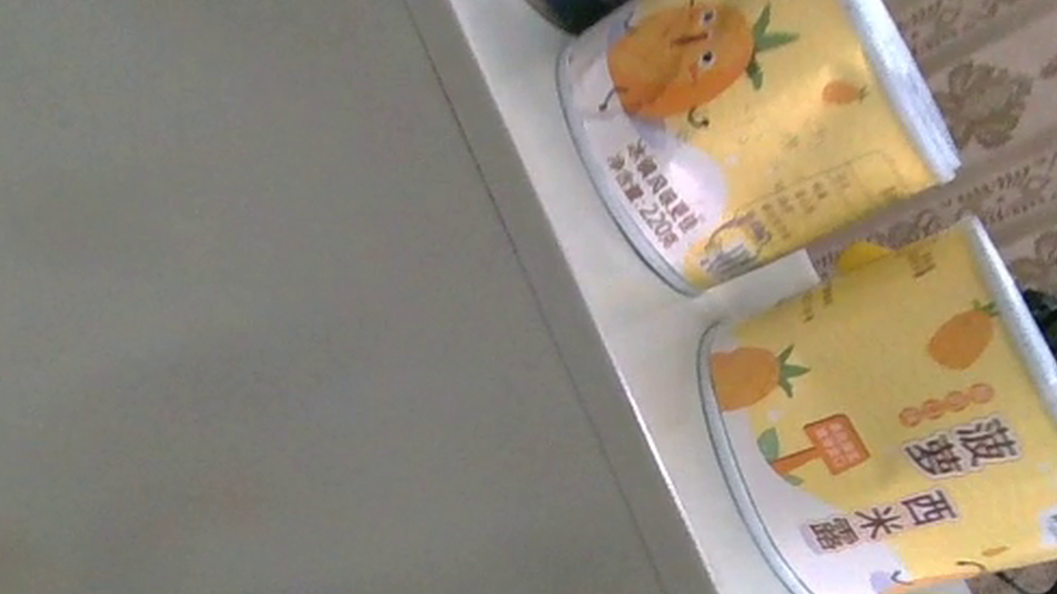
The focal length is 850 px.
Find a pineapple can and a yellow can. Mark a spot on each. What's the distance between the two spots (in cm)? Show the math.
Pineapple can: at (904, 443), depth: about 17.1 cm
Yellow can: at (751, 109), depth: about 17.3 cm
Offset in the image plane: about 7.6 cm
Depth offset = 17.3 - 17.1 = 0.2 cm
Total distance = sqrt(offset in the image plane^2 + depth offset^2) = sqrt(7.6^2 + 0.2^2) = 7.6 cm
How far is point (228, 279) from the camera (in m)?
0.219
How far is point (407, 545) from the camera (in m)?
0.197
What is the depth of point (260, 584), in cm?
22.8
